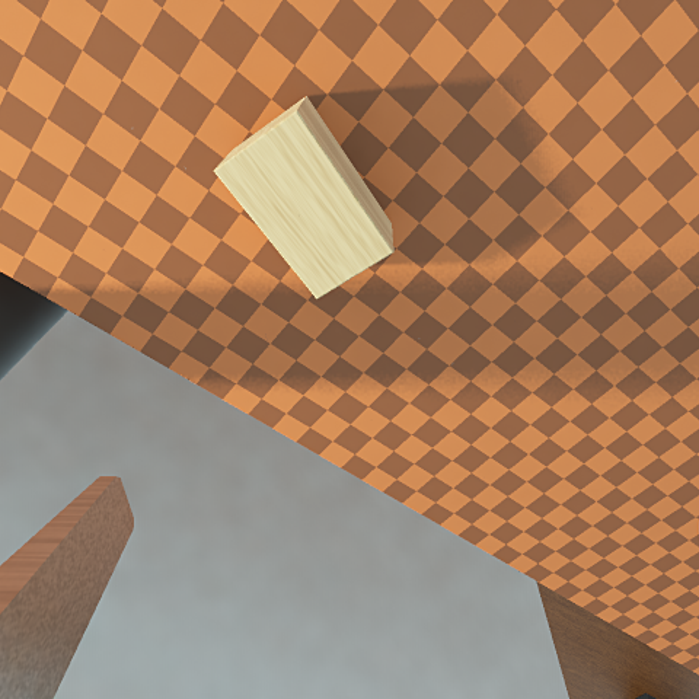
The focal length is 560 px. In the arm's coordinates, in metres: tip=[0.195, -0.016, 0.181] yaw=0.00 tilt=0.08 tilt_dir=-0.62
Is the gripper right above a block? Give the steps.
Block: pixel (307, 198)
Going straight down, the gripper lands at: (386, 168)
Offset right in the picture ≈ -0.037 m
Offset up in the picture ≈ -0.002 m
Picture right, in the arm's axes = (cos(yaw), sin(yaw)) = (cos(0.00), sin(0.00)) = (1.000, 0.000)
Picture up, in the arm's axes = (-sin(yaw), cos(yaw)) = (0.000, 1.000)
Move = offset right * picture right + offset up * picture up = -0.037 * (1.000, 0.000) + (-0.002) * (0.000, 1.000) = (-0.037, -0.002) m
New position = tip + move = (0.195, -0.016) + (-0.037, -0.002) = (0.158, -0.018) m
Distance to move = sqrt((-0.037)^2 + (-0.002)^2) = 0.037 m
Lined up (within 0.02 m)? 0.037 >= 0.02, so no
